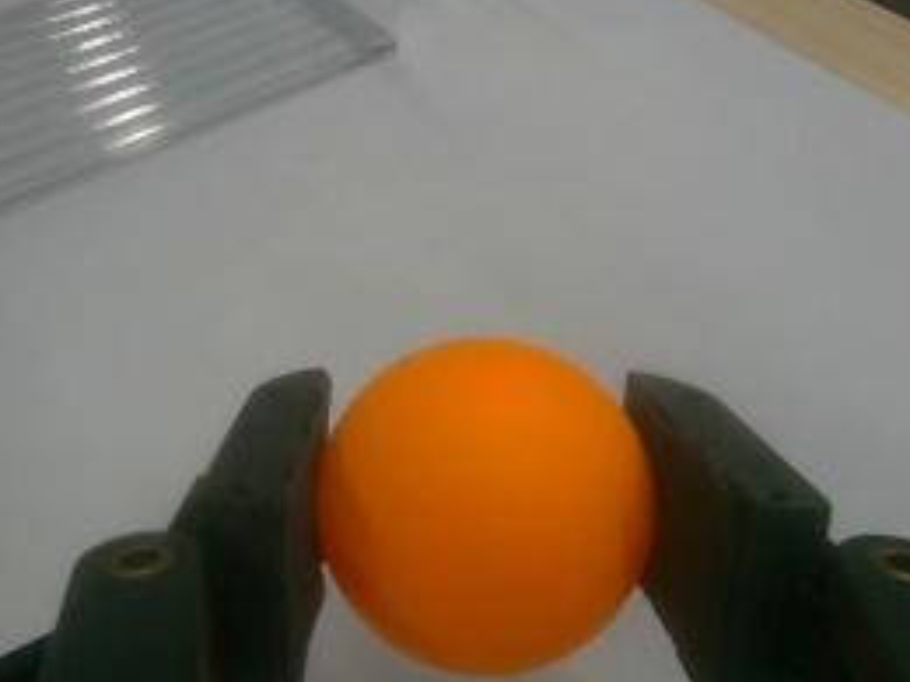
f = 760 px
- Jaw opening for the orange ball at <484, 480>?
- about 3.4 centimetres
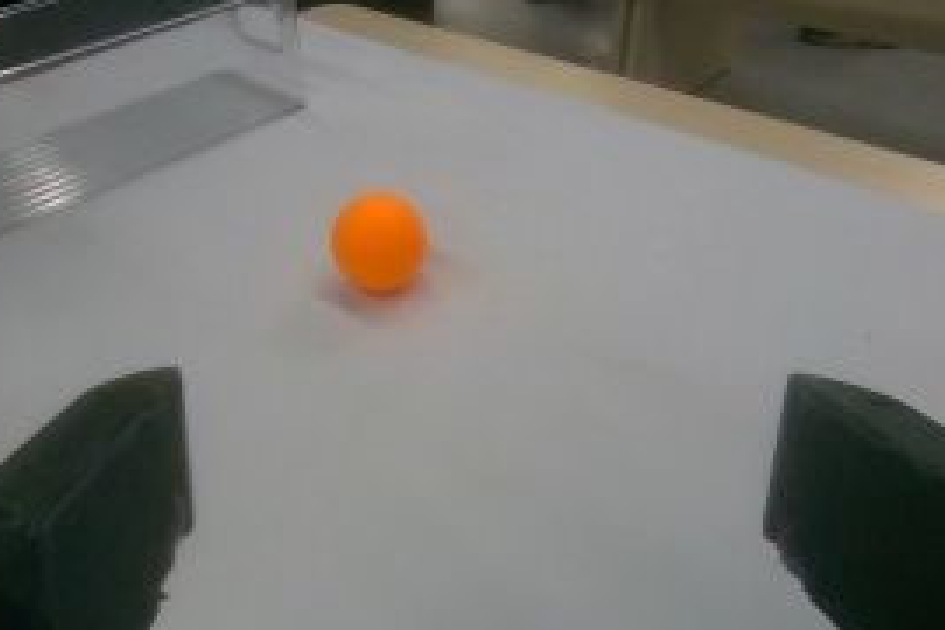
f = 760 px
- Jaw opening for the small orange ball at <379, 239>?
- about 4.0 centimetres
